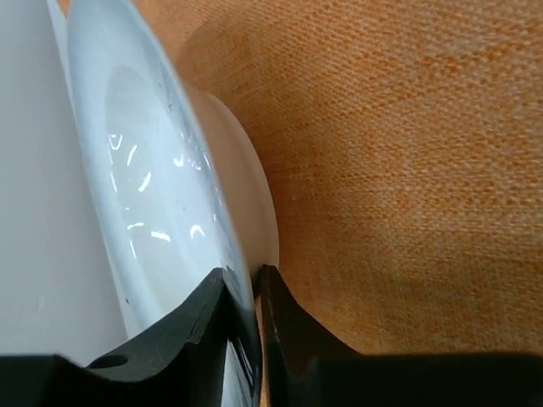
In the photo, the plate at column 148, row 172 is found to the left of the gripper.
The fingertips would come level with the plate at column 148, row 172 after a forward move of 8.3 centimeters.
